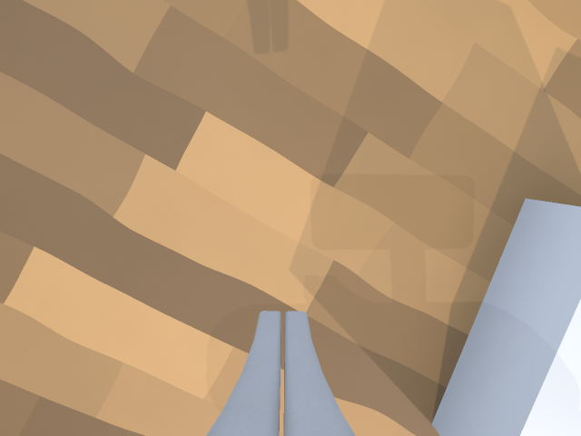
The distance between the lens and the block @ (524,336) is 0.170m.
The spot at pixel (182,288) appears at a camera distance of 0.180m.
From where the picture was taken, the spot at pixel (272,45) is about 0.169m away.
